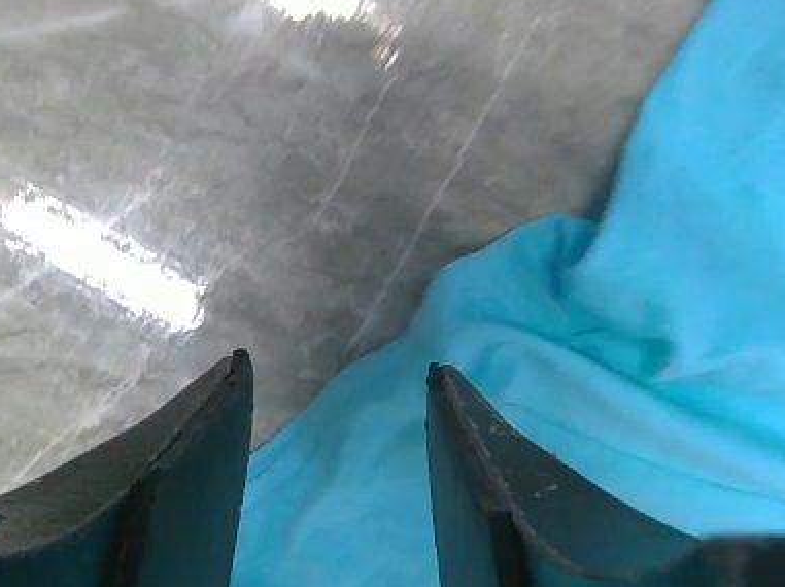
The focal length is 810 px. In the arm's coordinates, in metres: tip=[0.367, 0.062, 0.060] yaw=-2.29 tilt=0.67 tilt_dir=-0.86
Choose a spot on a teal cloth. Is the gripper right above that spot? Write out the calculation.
Teal cloth: pixel (781, 344)
Spot straight below the gripper: (325, 313)
Gap right in the picture ≈ 0.116 m
Gap up in the picture ≈ -0.009 m
Picture right, in the arm's axes = (cos(yaw), sin(yaw)) = (cos(-2.29), sin(-2.29)) = (-0.659, -0.752)
Picture up, in the arm's axes = (-sin(yaw), cos(yaw)) = (0.752, -0.659)
Move = gap right × picture right + gap up × picture up = 0.116 × (-0.659, -0.752) + (-0.009) × (0.752, -0.659) = (-0.083, -0.081) m
Target = tip + move = (0.367, 0.062) + (-0.083, -0.081) = (0.284, -0.019) m
Distance to move = √((-0.083)² + (-0.081)²) = 0.116 m
Lined up (within 0.02 m)? 0.116 ≥ 0.02, so no
